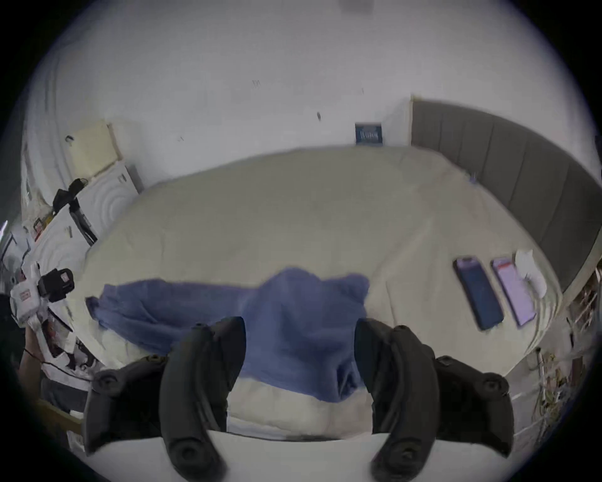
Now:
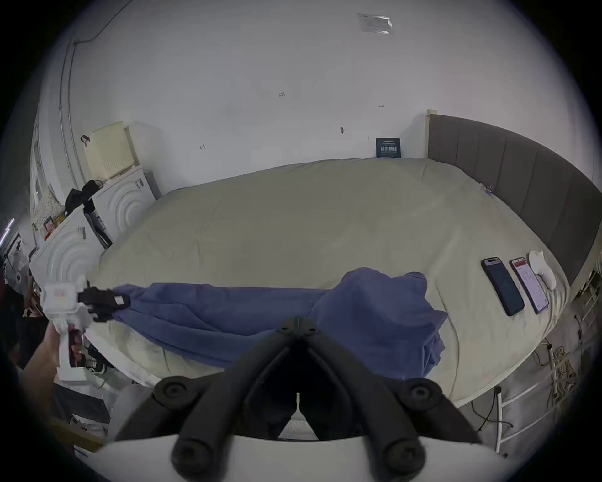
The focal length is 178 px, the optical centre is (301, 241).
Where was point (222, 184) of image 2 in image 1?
[198, 176]
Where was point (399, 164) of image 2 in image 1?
[377, 151]
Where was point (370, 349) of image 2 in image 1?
[282, 358]
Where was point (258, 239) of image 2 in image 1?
[213, 234]
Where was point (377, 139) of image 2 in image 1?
[357, 125]
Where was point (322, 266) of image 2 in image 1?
[264, 263]
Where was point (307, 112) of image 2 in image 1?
[282, 99]
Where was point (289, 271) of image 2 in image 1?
[232, 268]
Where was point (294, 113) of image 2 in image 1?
[269, 101]
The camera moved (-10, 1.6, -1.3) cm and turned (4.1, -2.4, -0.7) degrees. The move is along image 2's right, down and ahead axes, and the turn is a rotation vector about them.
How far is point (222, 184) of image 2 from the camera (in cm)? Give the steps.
In image 1: (198, 176)
Lens distortion: too large to triangulate
Estimated depth ≈ 99.2 cm
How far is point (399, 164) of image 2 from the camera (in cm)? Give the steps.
In image 1: (377, 151)
Lens distortion: too large to triangulate
Estimated depth ≈ 80.8 cm
